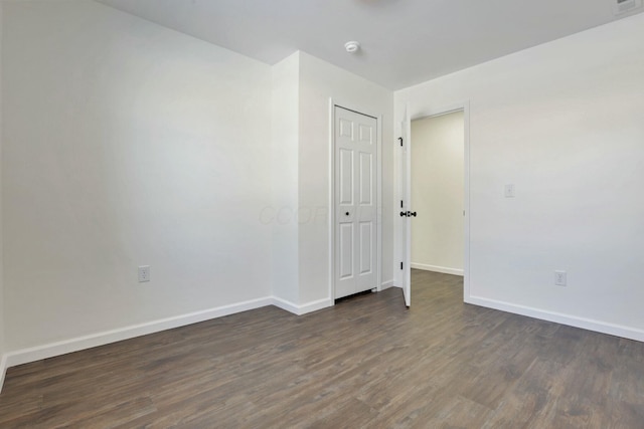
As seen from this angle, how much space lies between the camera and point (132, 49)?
2363 mm

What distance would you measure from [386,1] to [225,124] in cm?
165

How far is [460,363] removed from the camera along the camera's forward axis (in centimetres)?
199

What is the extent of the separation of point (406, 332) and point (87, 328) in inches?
92.5

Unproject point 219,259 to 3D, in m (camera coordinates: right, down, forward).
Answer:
(-0.93, 0.41, 2.85)

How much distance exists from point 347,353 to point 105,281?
5.95 ft

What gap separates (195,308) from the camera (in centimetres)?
270

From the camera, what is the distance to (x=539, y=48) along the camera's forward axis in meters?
2.78

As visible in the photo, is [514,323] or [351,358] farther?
[514,323]

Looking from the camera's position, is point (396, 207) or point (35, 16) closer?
point (35, 16)

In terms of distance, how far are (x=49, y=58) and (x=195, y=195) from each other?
50.5 inches

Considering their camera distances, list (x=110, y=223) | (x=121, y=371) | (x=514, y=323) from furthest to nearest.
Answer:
(x=514, y=323), (x=110, y=223), (x=121, y=371)

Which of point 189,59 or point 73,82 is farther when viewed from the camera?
point 189,59

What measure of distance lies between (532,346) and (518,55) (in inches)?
99.6

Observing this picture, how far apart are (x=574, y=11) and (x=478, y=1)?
76cm

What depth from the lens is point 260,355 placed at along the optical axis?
2105mm

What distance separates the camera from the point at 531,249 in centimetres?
285

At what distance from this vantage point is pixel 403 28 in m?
2.50

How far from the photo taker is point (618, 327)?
2.41m

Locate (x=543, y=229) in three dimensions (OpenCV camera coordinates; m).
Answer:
(1.98, 0.13, 2.77)

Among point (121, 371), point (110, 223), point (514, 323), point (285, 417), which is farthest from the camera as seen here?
point (514, 323)

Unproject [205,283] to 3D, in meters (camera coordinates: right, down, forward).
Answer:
(-1.03, 0.62, 2.76)

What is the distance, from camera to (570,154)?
8.63 ft
